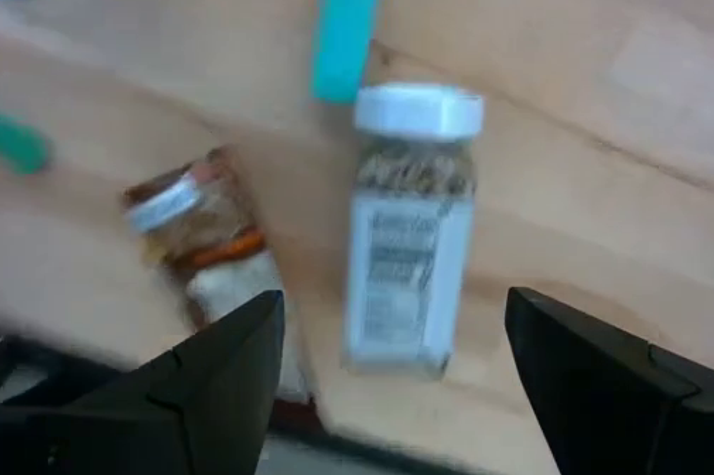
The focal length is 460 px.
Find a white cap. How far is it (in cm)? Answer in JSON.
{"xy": [419, 113], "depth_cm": 14.3}
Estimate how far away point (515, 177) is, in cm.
19.2
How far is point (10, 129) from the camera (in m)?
0.196
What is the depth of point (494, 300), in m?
0.214
